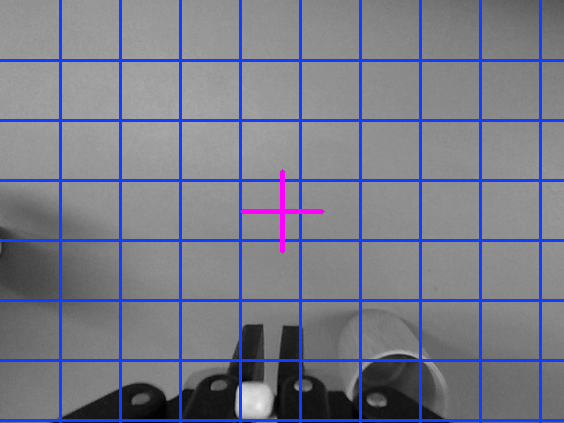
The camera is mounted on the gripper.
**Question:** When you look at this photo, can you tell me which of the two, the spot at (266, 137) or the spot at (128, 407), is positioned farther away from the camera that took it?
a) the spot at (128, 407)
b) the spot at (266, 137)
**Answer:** b

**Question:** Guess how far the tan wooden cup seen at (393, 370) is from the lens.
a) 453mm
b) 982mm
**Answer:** a

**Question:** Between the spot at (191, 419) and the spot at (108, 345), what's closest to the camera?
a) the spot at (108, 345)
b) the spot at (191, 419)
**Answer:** b

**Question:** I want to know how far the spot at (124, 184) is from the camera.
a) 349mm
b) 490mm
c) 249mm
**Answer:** b

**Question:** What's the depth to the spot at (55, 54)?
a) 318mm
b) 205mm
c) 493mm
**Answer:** c

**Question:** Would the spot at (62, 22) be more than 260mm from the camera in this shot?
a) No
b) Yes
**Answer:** b

